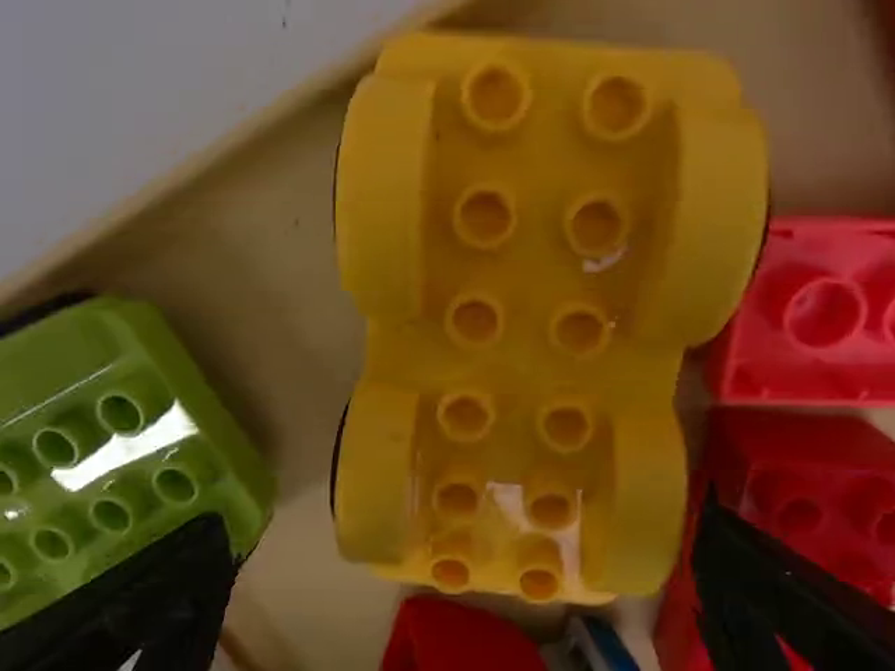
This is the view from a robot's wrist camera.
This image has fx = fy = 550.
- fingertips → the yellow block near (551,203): 6cm
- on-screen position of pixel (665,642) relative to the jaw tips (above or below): below
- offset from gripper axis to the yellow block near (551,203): 1cm right and 6cm up
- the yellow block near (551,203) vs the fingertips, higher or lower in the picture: higher
